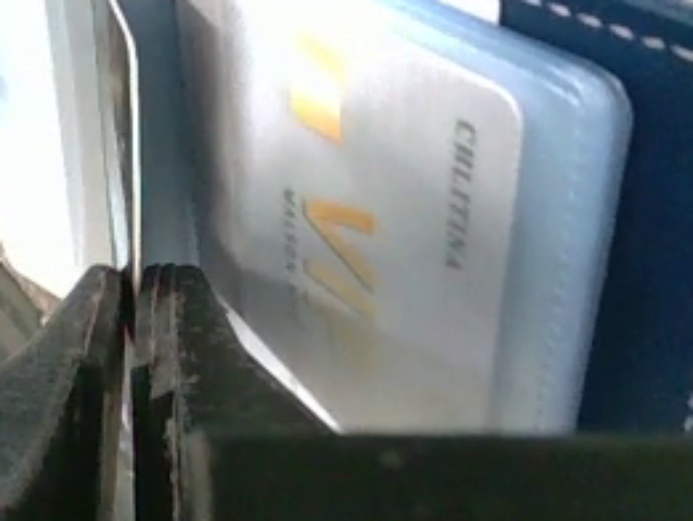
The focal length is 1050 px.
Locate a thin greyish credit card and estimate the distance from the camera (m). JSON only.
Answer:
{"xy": [99, 89], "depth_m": 0.153}

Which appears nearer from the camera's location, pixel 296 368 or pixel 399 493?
pixel 399 493

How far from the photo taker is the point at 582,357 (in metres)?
0.108

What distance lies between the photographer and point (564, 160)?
0.095m

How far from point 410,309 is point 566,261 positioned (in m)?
0.025

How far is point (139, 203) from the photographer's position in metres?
0.148

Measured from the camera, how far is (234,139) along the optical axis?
0.439 feet

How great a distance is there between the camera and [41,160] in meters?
0.180

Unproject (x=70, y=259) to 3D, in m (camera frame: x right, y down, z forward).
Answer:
(-0.051, 0.000, 0.188)

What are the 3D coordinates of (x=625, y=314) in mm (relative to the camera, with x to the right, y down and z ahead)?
(26, 5, 106)

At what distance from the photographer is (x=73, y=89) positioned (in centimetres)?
16.0

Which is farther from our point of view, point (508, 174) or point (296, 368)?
point (296, 368)

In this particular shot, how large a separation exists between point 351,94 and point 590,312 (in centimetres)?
3.3

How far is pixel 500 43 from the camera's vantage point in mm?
98

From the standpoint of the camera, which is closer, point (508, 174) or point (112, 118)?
point (508, 174)

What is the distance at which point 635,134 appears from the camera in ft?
0.315

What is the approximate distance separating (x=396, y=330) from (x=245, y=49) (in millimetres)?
38

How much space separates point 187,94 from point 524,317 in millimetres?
58
